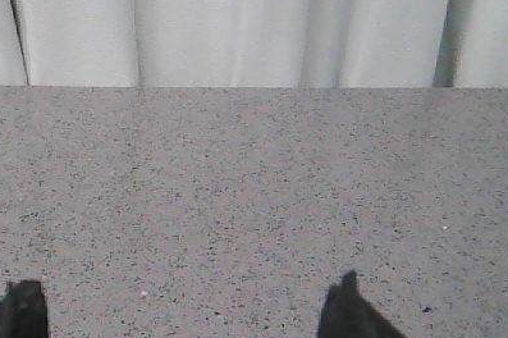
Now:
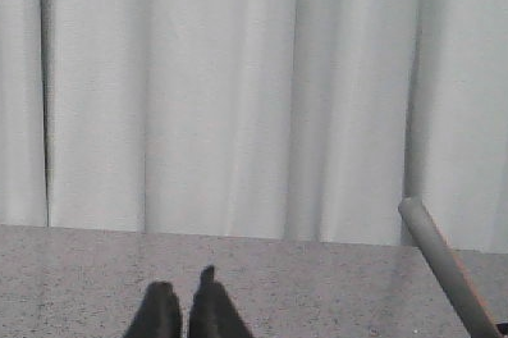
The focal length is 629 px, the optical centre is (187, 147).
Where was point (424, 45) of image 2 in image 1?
out of view
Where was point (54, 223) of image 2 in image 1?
[34, 80]
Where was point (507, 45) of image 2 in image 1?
out of view
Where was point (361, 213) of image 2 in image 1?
[392, 54]
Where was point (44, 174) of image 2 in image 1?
[14, 28]
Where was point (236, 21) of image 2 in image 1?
out of view
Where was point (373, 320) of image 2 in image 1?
[397, 213]
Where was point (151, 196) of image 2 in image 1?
[145, 43]
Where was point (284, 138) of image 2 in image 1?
out of view
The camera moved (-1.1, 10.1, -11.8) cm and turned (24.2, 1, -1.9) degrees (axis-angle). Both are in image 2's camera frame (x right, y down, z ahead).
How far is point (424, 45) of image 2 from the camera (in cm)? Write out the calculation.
Match in image 1: out of view, so can't triangulate
Depth by eye ≈ 70.3 cm
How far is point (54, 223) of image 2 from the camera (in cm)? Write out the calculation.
Match in image 1: (34, 80)
Lens distortion: small
With the camera's turn undone = (34, 80) rotated by (-24.2, -1, 1.9) degrees = (13, 347)
Disparity in y = 347 - 223 = 124 px
Pixels from centre = 347 - 147 = 200 px
Depth = (focal length × move down - pixels from centre × move ahead) / disparity = (629 × 10.1 - 200 × (-11.8)) / 124 = (6352.9 - (-2360)) / 124 = 8712.9 / 124 = 70.3 cm
